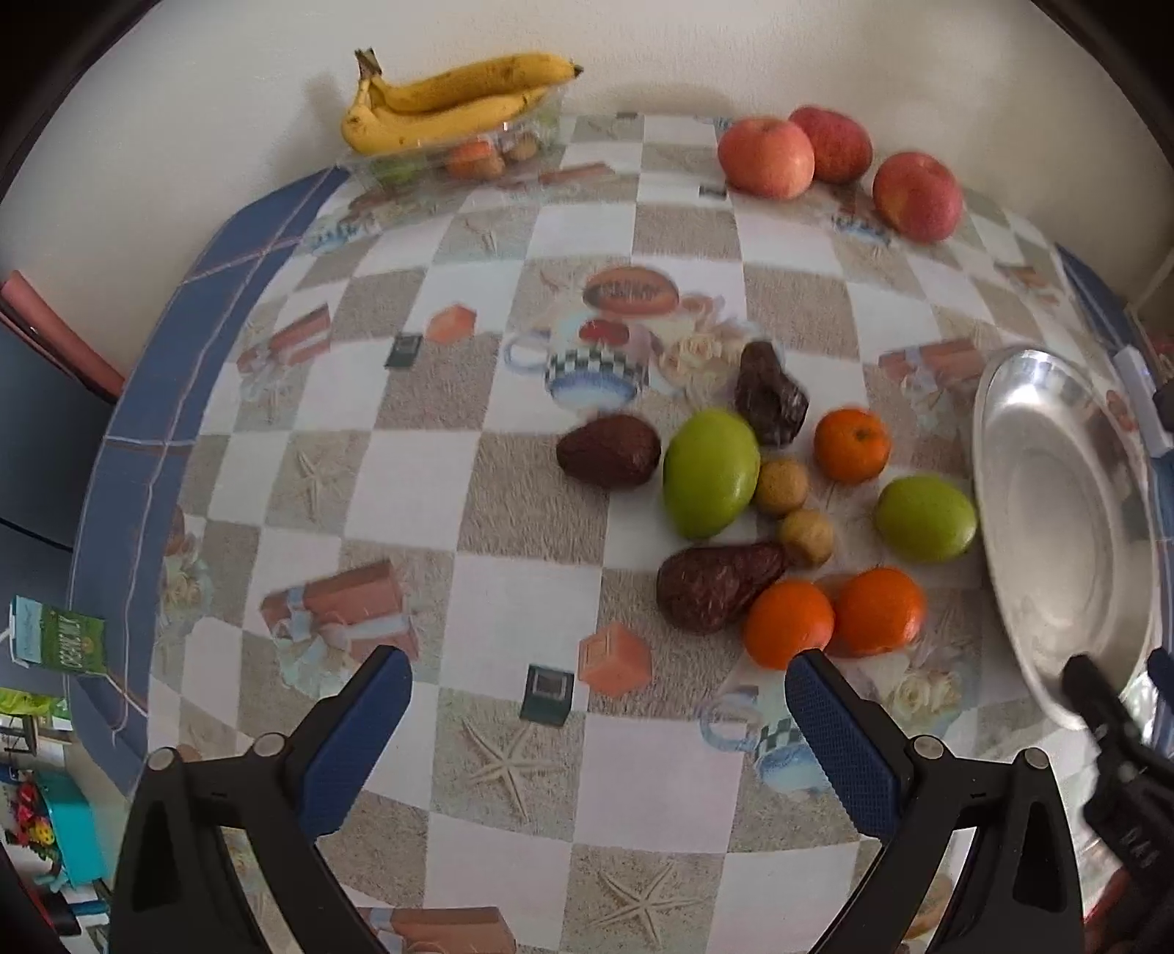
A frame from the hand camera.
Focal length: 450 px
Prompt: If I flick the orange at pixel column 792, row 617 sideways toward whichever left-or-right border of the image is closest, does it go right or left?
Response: right

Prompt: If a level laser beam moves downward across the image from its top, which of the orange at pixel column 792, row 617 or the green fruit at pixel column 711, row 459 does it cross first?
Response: the green fruit

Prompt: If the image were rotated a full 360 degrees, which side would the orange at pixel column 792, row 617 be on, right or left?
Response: right

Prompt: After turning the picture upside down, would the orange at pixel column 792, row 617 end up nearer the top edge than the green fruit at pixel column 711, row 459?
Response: yes

